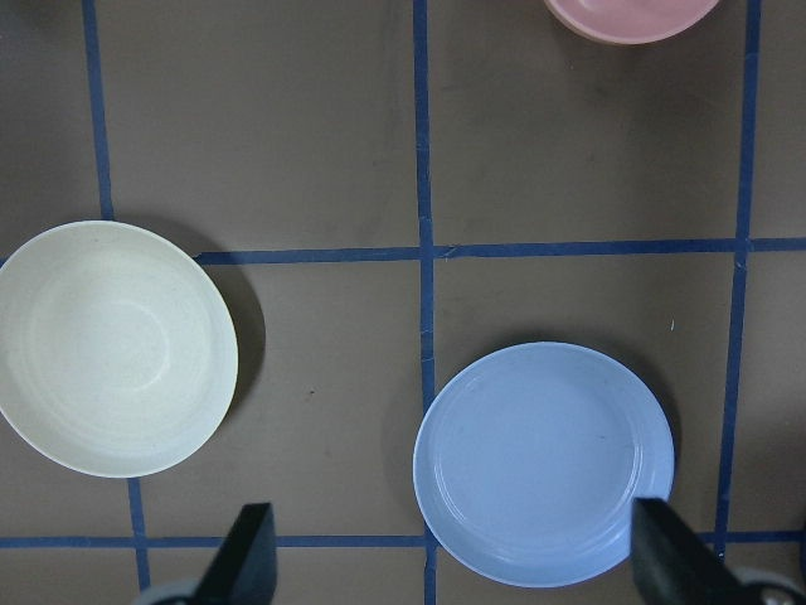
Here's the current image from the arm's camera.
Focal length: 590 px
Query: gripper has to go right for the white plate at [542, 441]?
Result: yes
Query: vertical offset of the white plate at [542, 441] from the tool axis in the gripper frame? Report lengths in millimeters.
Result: 88 mm down
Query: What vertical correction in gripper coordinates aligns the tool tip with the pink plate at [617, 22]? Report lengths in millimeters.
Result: 226 mm up
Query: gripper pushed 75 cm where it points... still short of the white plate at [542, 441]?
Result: no
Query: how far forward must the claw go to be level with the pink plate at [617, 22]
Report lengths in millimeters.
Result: around 279 mm
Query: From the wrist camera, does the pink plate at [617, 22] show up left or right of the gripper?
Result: right
